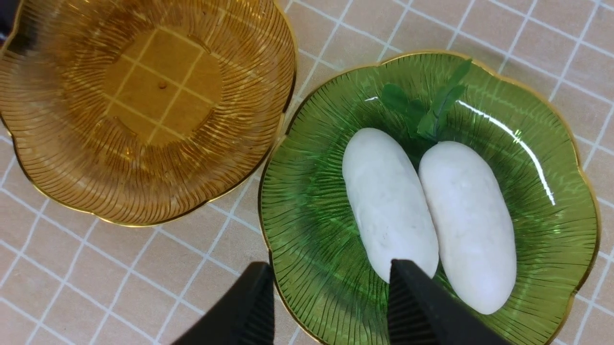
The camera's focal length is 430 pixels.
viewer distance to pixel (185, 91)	39 cm
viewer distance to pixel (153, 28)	40 cm
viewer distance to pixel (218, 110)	39 cm
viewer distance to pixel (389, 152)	33 cm
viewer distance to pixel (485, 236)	31 cm
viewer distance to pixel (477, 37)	39 cm
